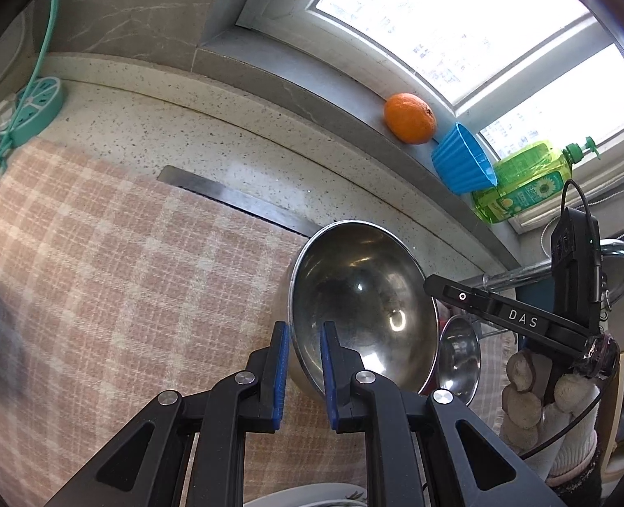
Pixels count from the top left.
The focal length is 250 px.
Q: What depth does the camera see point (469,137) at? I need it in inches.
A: 13.0
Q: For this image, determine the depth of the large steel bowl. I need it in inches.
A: 7.8
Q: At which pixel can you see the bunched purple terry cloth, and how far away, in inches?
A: No bunched purple terry cloth in view
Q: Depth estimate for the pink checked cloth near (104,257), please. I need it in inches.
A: 5.7
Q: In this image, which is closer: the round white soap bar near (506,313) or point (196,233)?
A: Not in view
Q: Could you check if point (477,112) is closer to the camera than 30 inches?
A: Yes
